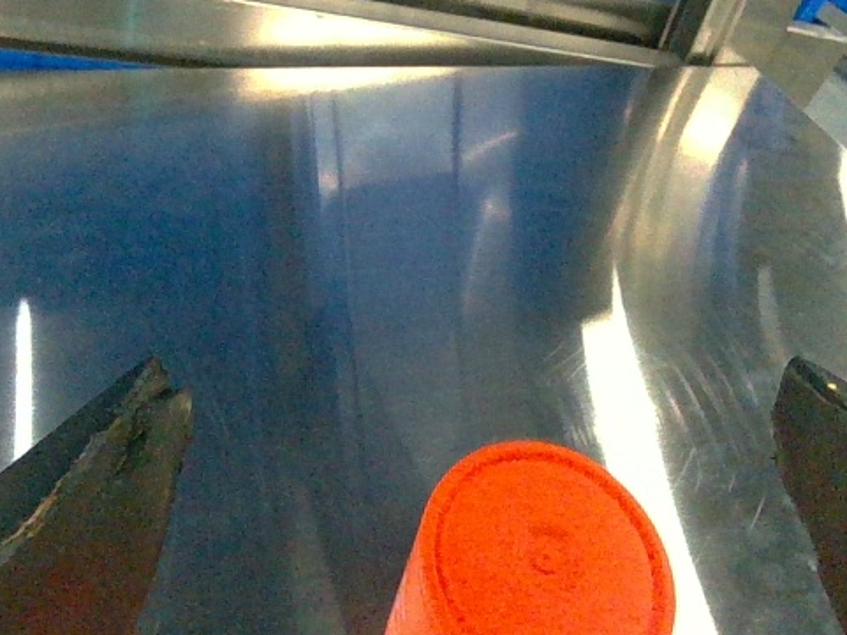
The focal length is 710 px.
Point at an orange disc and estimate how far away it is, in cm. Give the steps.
Position in the image: (536, 546)
Opposite edges: (418, 538), (657, 538)
Span in the image = 657 - 418 = 239 px
Physical span ~ 4.3 cm
Distance = focal length * physical span / span in the image = 710 * 4.3 / 239 = 12.8 cm
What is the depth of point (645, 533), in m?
0.128
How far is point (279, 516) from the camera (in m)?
0.215
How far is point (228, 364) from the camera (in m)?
0.257
